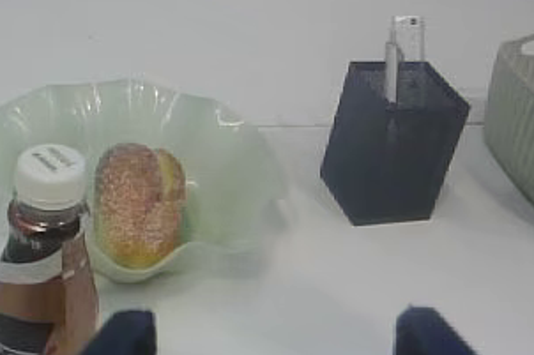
The span of the pen holder near (389, 152) along its longest direction is 13.2 cm.
A gripper closing on the pen holder near (389, 152) needs an opening of about 9.4 cm.
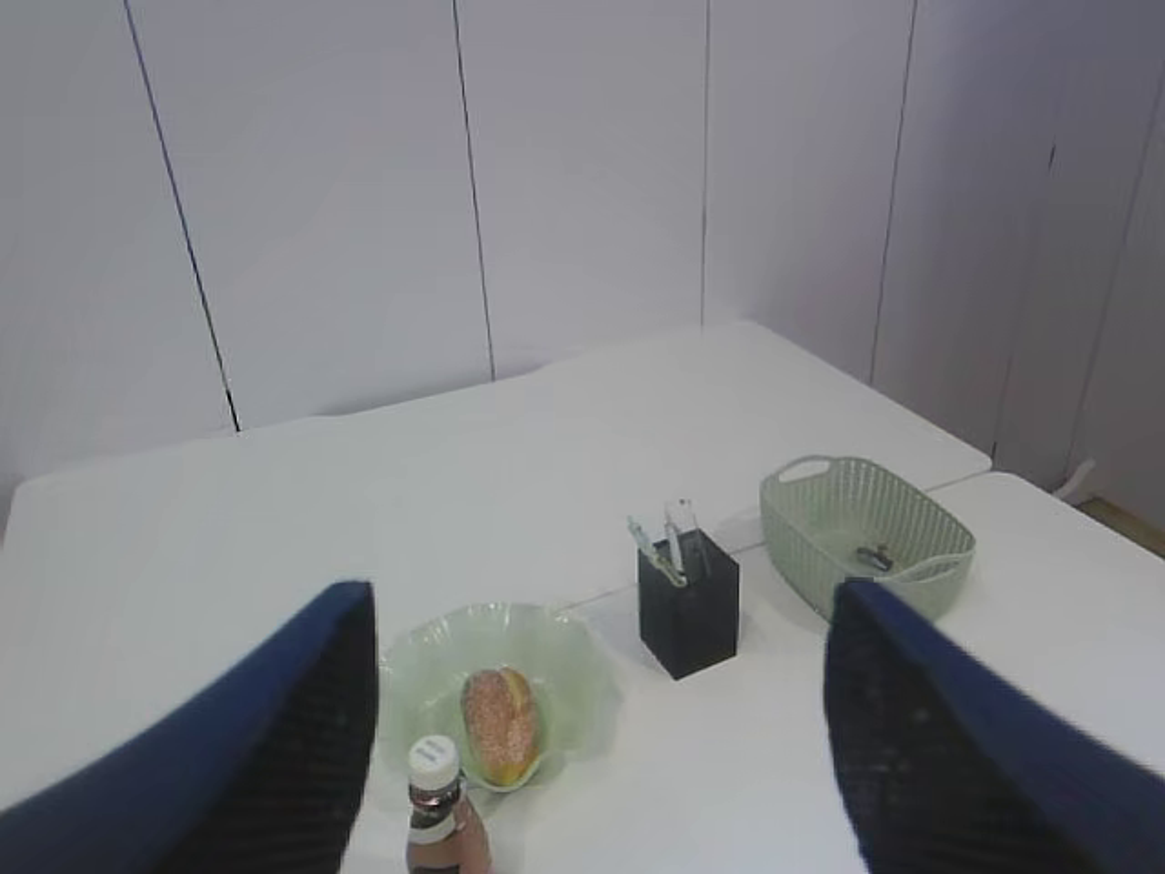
The span of the bread near (499, 711) along its longest direction is 9.2 cm.
A gripper closing on the bread near (499, 711) needs an opening of about 5.7 cm.
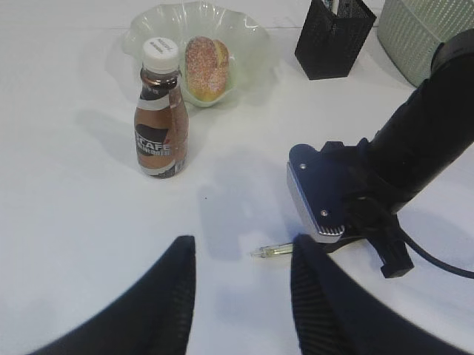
A gripper closing on the brown coffee bottle near (161, 126) needs an opening of about 4.8 cm.
